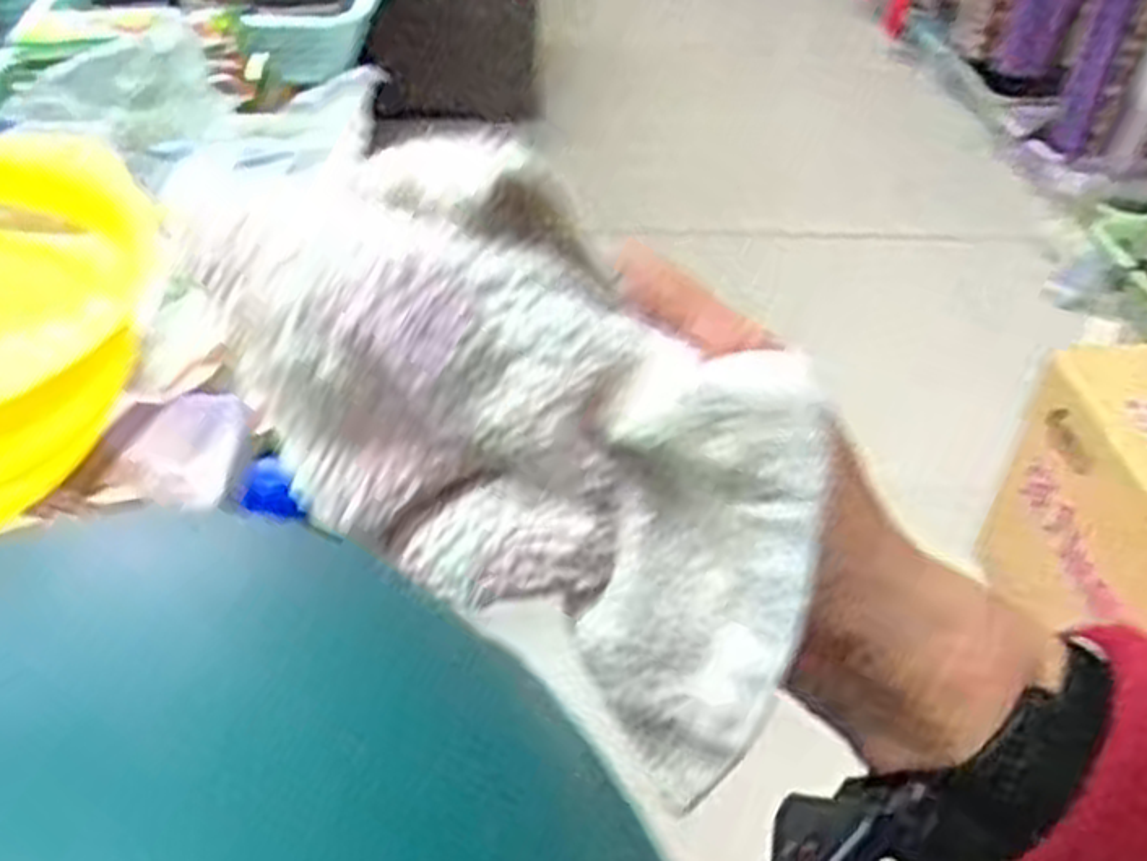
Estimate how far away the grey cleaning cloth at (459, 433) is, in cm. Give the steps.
Edges: (176, 189), (782, 681)
Actual size ≈ 20.1 cm
Apparent size = √((782 - 176)² + (681 - 189)²) = 781 px
Focal length ≈ 1240 px
Distance from the camera = focal length × actual size / apparent size = 1240 × 20.1 / 781 = 31.9 cm
